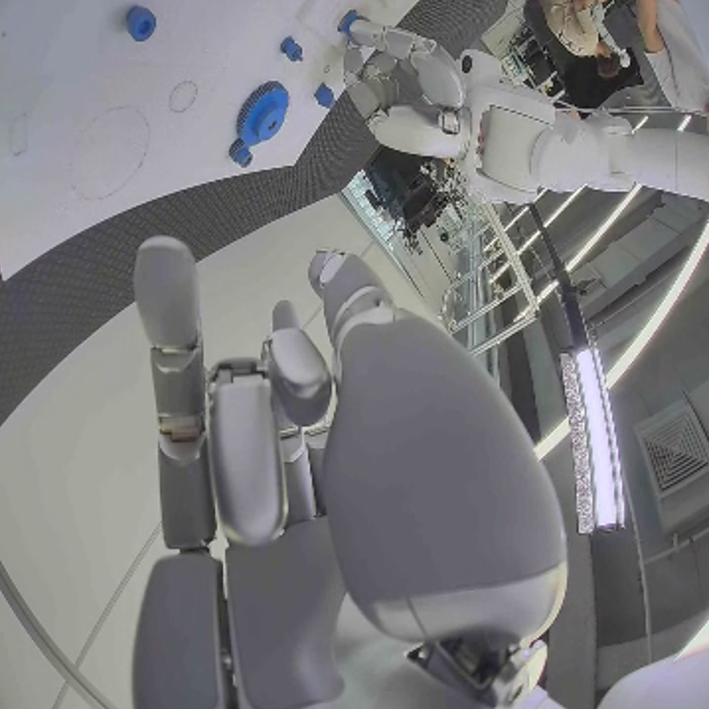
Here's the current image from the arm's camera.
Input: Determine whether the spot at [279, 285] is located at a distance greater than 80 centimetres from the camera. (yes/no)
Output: Yes
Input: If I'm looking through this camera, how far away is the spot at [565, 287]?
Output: 61.4 centimetres
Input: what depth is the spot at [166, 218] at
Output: 24.8 centimetres
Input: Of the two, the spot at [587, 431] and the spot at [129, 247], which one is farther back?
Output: The spot at [587, 431]
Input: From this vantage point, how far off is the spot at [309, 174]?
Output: 50.0 centimetres
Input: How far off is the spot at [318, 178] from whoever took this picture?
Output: 56.7 centimetres
